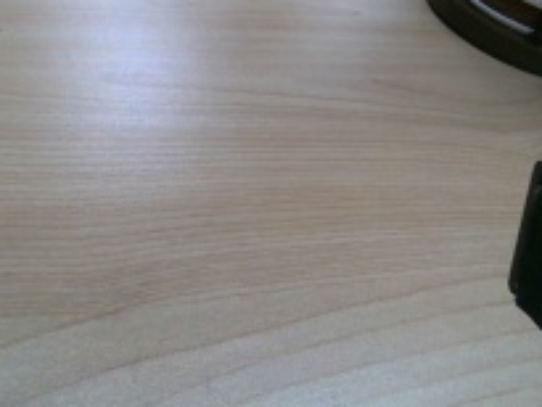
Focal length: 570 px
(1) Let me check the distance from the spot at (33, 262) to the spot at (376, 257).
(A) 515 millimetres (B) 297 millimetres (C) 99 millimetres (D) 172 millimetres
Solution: C
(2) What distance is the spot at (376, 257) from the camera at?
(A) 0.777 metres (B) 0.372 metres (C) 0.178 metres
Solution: C
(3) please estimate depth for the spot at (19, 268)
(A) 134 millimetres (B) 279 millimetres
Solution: A
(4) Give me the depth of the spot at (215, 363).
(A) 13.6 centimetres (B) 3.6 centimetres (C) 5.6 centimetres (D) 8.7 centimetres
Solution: A
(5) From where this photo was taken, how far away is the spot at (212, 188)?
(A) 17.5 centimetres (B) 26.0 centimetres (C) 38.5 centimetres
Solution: A
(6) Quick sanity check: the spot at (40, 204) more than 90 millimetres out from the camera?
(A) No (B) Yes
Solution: B
